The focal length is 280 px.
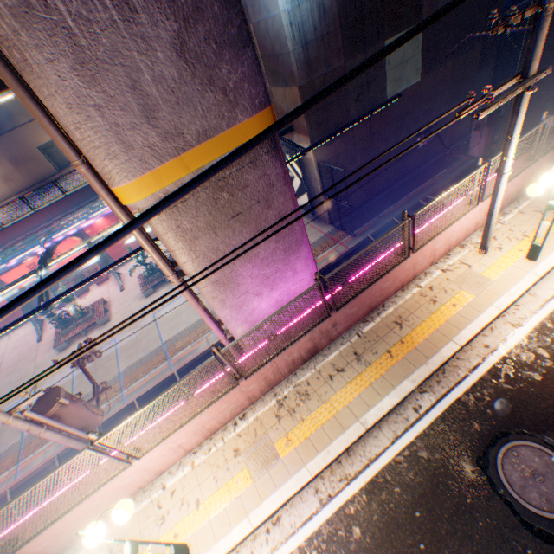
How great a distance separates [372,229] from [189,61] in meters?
16.6

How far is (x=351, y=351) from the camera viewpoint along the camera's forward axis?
6.79 meters

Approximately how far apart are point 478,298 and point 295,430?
5.34 metres

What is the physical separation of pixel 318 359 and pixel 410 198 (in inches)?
681

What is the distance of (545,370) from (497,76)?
1248 inches

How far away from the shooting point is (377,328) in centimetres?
700

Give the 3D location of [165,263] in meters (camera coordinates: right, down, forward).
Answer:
(-2.41, -0.29, 5.99)

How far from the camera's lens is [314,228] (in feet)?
68.4

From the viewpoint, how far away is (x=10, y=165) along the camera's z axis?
3406 centimetres

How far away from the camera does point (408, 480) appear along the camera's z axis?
4996mm

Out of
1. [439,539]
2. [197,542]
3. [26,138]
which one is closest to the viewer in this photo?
[439,539]

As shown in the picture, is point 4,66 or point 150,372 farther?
point 150,372

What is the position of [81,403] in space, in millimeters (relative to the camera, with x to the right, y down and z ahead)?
(-5464, 3550, 7754)

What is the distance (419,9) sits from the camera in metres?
15.9

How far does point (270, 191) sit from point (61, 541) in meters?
8.29

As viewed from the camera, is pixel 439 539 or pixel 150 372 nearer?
pixel 439 539

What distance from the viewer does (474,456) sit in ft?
16.2

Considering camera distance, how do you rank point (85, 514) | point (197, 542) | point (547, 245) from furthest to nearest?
1. point (547, 245)
2. point (85, 514)
3. point (197, 542)

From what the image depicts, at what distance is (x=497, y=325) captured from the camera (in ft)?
20.8

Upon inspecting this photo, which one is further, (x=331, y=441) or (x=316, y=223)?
(x=316, y=223)

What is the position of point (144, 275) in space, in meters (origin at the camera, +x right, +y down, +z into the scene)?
(-10.38, -0.10, 21.64)

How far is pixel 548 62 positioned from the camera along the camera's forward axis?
31.3 ft

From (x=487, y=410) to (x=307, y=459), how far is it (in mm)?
3611
